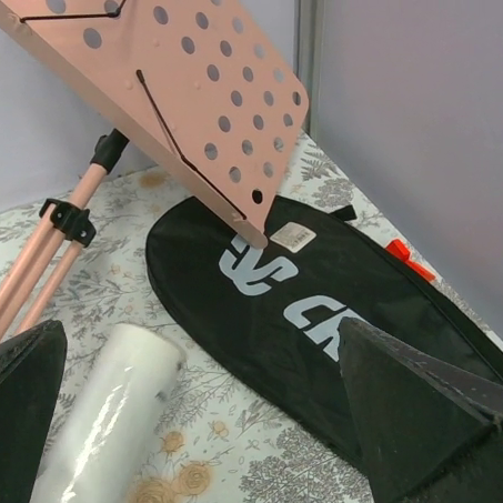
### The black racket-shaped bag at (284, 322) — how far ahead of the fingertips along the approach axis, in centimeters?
19.4cm.

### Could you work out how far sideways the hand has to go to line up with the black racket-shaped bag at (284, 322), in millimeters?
84mm to the right.

